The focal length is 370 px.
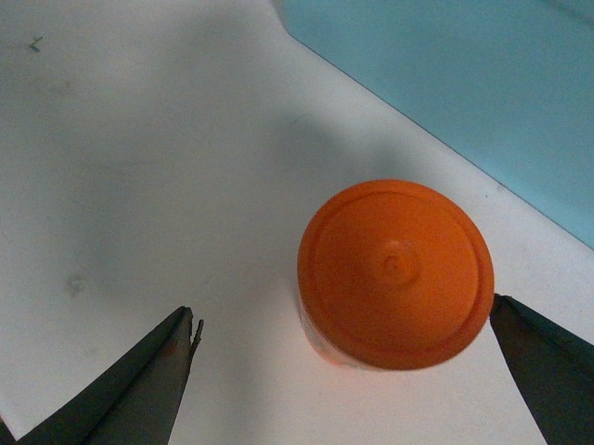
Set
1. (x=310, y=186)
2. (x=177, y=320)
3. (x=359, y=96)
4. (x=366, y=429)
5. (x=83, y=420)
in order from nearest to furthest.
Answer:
(x=83, y=420) < (x=177, y=320) < (x=366, y=429) < (x=310, y=186) < (x=359, y=96)

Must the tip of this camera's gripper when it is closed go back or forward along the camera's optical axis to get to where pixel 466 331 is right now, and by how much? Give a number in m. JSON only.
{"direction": "back", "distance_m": 0.020}

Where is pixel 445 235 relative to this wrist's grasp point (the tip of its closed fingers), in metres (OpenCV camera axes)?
(0.027, -0.020, -0.012)

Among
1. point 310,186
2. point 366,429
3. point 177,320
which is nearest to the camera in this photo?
point 177,320

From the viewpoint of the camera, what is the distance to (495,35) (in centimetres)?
12.5

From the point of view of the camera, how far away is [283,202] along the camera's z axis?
18.1 centimetres

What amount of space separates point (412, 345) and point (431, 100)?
5.05 inches

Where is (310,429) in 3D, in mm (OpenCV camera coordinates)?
(5, 81, 147)

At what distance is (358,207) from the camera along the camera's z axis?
91 millimetres

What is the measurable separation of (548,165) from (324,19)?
0.12 m

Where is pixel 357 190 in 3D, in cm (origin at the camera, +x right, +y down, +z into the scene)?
(1.5, -0.9, 9.2)

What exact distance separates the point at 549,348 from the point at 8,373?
0.19m

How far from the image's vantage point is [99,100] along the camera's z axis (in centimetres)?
20.3

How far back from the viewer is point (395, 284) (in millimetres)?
85

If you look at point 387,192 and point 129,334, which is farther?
point 129,334

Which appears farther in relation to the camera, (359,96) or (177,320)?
(359,96)

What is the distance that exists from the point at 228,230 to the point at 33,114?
13.1cm

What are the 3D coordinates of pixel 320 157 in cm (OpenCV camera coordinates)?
(1.2, -3.6, 19.0)

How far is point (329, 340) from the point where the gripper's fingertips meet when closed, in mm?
20

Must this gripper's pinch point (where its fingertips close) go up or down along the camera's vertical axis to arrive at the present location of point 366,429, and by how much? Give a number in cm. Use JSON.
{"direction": "down", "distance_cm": 5.9}

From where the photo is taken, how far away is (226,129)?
0.644 feet

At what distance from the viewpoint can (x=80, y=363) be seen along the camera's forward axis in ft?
0.51

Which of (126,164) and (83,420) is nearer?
(83,420)

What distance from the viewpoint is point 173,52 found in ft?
0.71

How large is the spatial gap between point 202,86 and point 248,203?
0.256 ft

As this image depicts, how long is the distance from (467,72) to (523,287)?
0.323 ft

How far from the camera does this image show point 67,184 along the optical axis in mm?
185
